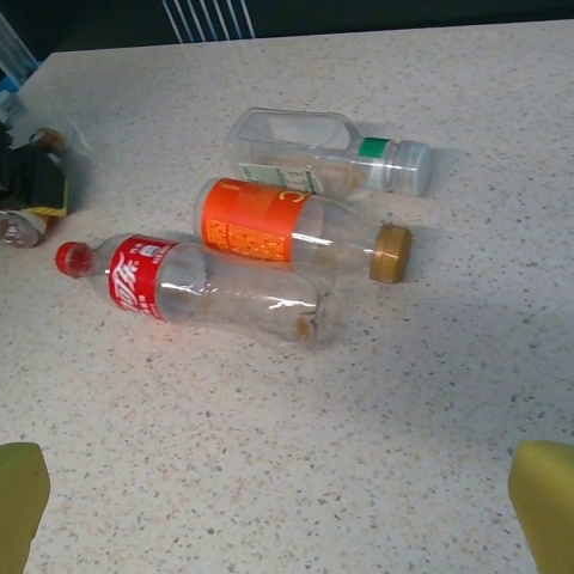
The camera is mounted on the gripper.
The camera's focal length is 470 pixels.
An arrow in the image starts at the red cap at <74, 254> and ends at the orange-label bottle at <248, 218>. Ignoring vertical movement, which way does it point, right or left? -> Right.
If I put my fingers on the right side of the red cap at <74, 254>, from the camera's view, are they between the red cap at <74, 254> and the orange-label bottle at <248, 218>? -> Yes.
